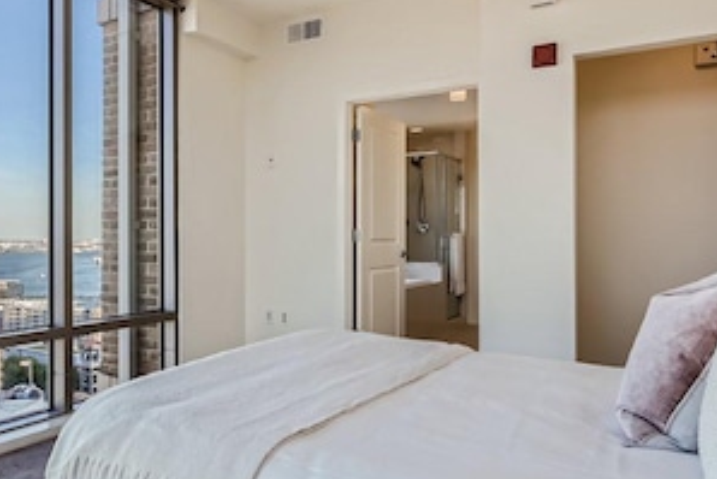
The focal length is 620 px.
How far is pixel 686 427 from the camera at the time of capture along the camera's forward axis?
1.44 meters

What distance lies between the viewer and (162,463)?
131 cm

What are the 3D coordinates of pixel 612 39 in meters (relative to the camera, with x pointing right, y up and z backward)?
(1.31, 1.08, -3.67)

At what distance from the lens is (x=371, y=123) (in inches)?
192

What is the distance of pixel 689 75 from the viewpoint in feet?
14.7

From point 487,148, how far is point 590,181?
1.17 metres

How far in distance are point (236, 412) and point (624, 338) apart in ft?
12.5

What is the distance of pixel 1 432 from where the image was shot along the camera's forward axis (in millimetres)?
2996

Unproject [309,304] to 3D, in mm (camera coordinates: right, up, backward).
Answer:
(-408, -486, -4691)

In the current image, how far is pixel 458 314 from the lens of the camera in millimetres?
8152

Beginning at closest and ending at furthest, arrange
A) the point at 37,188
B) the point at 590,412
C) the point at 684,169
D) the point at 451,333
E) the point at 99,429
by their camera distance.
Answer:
the point at 99,429, the point at 590,412, the point at 37,188, the point at 684,169, the point at 451,333

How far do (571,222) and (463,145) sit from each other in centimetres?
438

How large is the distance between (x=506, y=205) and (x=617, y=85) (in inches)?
56.4

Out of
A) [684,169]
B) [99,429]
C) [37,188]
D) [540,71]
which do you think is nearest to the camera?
[99,429]

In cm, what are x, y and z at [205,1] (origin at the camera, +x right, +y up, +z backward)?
(-110, 169, -424)

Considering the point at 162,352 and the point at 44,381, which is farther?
the point at 162,352

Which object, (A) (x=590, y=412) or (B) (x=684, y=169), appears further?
(B) (x=684, y=169)

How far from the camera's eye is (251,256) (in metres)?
4.90

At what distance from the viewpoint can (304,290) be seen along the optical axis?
185 inches

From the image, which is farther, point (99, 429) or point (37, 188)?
point (37, 188)

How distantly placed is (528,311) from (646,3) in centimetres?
175

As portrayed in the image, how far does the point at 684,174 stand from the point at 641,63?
2.57 ft

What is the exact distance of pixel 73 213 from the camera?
11.2 ft
